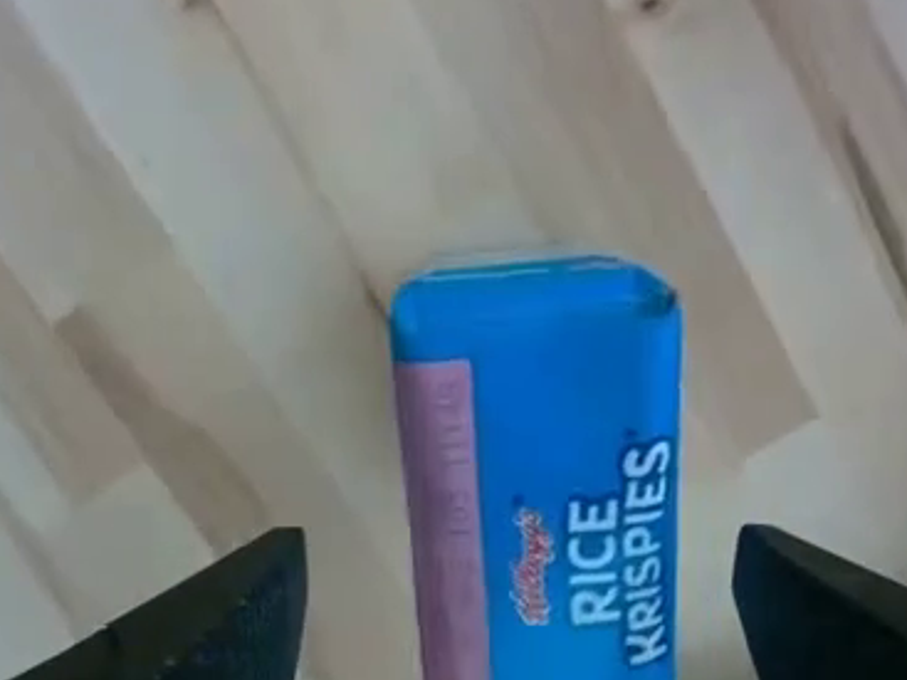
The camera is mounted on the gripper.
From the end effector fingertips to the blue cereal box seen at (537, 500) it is 0.9 centimetres.
